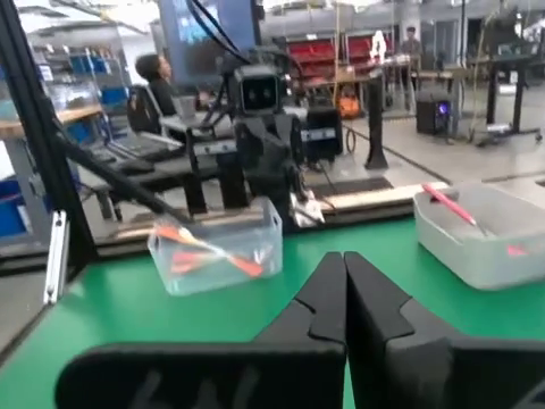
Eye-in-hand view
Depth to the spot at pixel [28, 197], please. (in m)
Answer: About 2.036 meters
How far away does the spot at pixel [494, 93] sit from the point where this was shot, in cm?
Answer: About 445.0 centimeters
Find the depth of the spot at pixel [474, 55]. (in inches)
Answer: About 173.3 inches
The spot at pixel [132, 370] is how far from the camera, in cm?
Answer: About 3.7 centimeters
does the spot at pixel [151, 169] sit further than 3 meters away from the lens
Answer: No
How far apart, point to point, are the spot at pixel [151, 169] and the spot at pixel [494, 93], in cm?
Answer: About 481.4 centimeters
